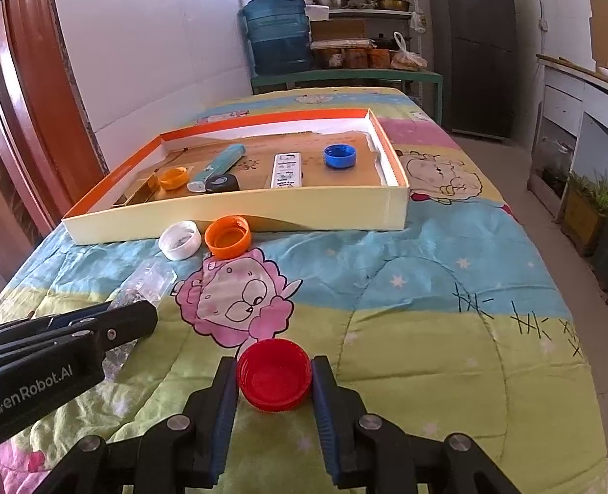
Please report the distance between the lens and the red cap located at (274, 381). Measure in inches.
4.3 in
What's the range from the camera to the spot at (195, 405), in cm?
7.9 cm
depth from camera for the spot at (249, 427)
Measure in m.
0.106 m
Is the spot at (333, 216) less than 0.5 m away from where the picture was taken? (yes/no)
yes
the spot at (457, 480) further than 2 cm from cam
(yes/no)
yes
